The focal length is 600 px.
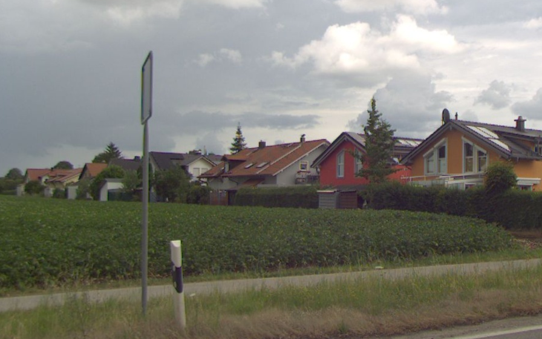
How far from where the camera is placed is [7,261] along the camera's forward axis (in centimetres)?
1241

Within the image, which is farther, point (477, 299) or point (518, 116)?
point (518, 116)

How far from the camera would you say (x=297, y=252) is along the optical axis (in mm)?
14703

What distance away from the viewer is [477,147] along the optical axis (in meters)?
38.6

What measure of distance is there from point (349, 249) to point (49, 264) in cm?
684

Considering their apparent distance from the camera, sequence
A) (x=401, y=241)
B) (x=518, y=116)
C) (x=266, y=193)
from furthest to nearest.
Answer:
(x=266, y=193), (x=518, y=116), (x=401, y=241)

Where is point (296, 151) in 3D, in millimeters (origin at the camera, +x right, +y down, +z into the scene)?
(2607, -1805, 60320)

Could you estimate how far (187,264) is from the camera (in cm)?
1363

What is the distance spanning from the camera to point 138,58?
709cm

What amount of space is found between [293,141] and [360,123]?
2764cm

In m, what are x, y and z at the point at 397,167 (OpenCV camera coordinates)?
(9.96, -0.19, 45.88)

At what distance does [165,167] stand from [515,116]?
129 feet

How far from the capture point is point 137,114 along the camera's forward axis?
6.82 meters

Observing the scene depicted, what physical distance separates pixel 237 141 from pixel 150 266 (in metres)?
66.0

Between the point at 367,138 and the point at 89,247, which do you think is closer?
the point at 89,247

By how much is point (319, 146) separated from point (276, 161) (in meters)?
5.57

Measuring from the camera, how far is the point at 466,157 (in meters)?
37.8

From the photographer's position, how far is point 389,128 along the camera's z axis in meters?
38.9

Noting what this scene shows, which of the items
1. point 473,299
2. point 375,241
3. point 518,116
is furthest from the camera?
point 518,116

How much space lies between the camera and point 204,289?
940 cm

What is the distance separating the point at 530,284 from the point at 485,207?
71.7 feet

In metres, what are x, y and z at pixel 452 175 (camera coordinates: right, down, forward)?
(11.01, 0.35, 35.09)

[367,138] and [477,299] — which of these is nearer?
[477,299]
